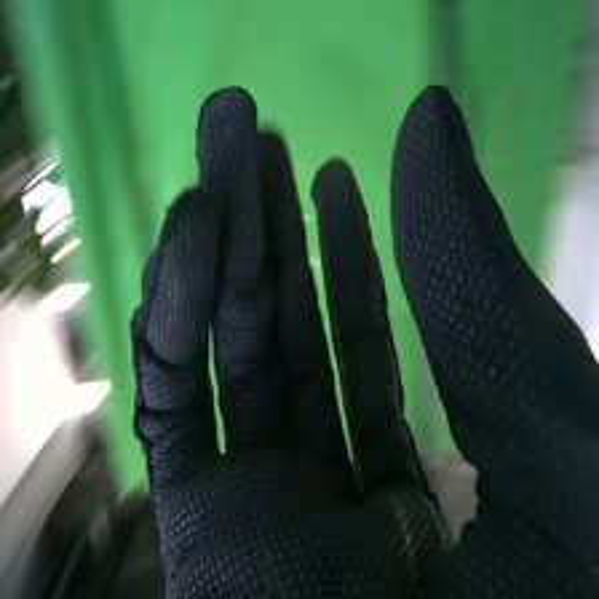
**Question:** Would point (546, 78) be farther from the viewpoint than point (86, 62)?
(a) Yes
(b) No
**Answer:** a

**Question:** How much distance separates the camera from point (322, 70)?
(a) 584 millimeters
(b) 1090 millimeters
**Answer:** b

**Question:** Check whether the distance from the camera to point (132, 215) exceeds 600 millimeters.
(a) No
(b) Yes
**Answer:** b

**Question:** How much distance separates the camera from point (121, 442)?
(a) 1272 millimeters
(b) 3122 millimeters
(c) 4893 millimeters
(d) 1993 millimeters
**Answer:** a

**Question:** Would point (1, 340) be more than 6000 millimeters from the camera in this shot?
(a) Yes
(b) No
**Answer:** b

**Question:** What is the Euclidean distance between point (132, 215) and point (121, 442)?
(a) 1436 millimeters
(b) 555 millimeters
(c) 893 millimeters
(d) 2309 millimeters
**Answer:** b

**Question:** I'd like to know the distance between point (514, 33) and point (322, 70).
(a) 1075 millimeters
(b) 749 millimeters
**Answer:** b

**Question:** Depth reading at point (514, 33)?
(a) 3622 millimeters
(b) 2035 millimeters
(c) 1143 millimeters
**Answer:** c

